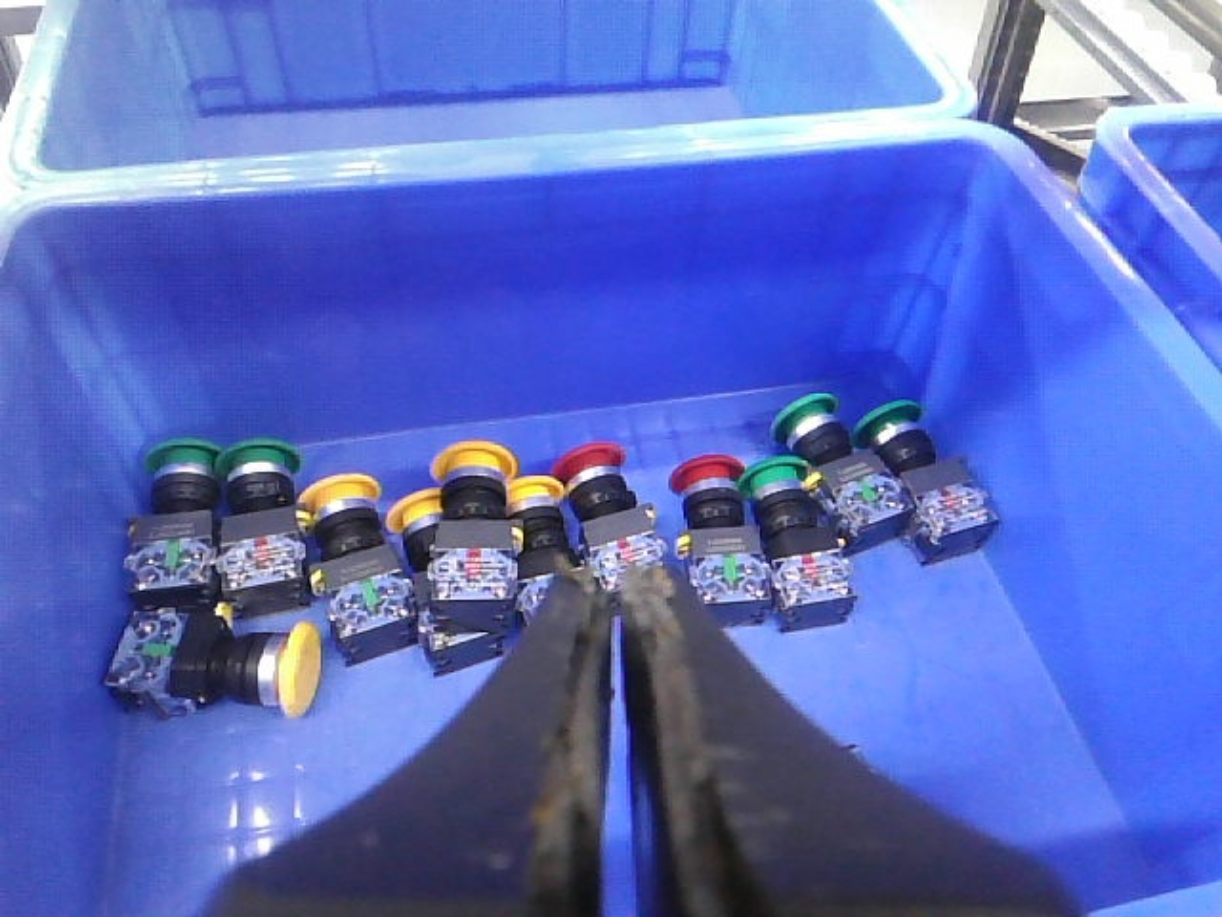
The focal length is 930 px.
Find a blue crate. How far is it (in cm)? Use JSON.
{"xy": [252, 85], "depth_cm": 67.9}
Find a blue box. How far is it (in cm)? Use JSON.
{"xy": [375, 323], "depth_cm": 43.2}
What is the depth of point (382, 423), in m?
0.48
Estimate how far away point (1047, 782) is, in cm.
39.7
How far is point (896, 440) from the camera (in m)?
0.47
